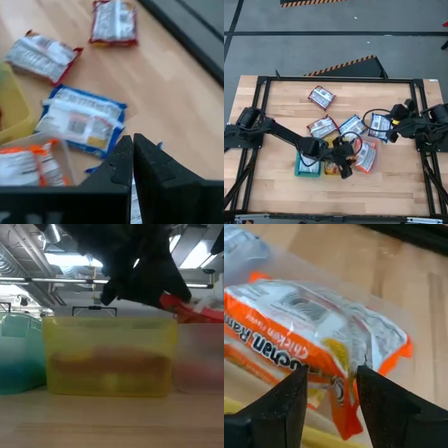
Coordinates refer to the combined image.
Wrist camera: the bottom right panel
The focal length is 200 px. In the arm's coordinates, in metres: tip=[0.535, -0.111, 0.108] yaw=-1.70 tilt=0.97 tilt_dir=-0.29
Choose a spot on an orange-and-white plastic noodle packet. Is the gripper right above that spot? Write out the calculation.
Orange-and-white plastic noodle packet: pixel (305, 345)
Spot straight below the gripper: (331, 373)
Error right in the picture: about -0.015 m
Error up in the picture: about 0.013 m
Picture right, in the arm's axes = (cos(yaw), sin(yaw)) = (cos(-1.70), sin(-1.70)) = (-0.129, -0.992)
Picture up, in the arm's axes = (-sin(yaw), cos(yaw)) = (0.992, -0.129)
Move = error right * picture right + error up * picture up = -0.015 * (-0.129, -0.992) + 0.013 * (0.992, -0.129) = (0.015, 0.013) m
Goal = tip + move = (0.535, -0.111) + (0.015, 0.013) = (0.550, -0.098) m
Length of the move = sqrt(0.015^2 + 0.013^2) = 0.01985 m
Lined up (within 0.02 m)? 0.01985 < 0.02, so yes
